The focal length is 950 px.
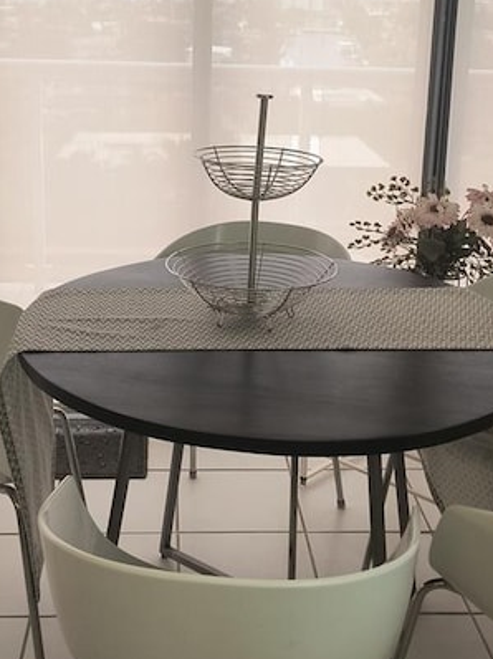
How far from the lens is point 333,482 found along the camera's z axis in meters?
3.08

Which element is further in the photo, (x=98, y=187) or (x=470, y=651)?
(x=98, y=187)

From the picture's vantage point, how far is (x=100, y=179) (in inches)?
128

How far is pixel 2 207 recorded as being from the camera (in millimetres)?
3265

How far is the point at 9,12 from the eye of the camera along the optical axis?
119 inches

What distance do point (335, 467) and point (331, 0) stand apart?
1538 mm

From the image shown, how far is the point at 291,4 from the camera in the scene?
10.2ft

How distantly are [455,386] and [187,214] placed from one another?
71.0 inches

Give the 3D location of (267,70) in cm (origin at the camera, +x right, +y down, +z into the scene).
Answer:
(7, -89, 319)

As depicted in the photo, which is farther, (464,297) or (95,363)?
(464,297)

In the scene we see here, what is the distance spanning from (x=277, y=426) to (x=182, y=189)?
74.9 inches

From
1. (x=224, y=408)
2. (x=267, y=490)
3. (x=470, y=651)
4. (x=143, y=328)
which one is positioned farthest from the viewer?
(x=267, y=490)

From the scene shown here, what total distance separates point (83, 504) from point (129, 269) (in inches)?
34.8

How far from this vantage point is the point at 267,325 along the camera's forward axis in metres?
1.99

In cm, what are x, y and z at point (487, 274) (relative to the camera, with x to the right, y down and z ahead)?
(70, -17, 278)

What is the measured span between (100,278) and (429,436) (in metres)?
1.00

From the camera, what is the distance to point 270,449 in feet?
4.93

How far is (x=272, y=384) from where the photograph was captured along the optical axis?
67.1 inches

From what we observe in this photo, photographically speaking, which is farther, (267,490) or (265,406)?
(267,490)

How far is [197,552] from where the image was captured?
266cm

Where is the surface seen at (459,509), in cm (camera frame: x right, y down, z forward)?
(32, 27, 151)

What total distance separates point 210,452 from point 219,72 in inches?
50.3

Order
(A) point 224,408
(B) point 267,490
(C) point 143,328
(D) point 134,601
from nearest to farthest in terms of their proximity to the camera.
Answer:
(D) point 134,601 < (A) point 224,408 < (C) point 143,328 < (B) point 267,490
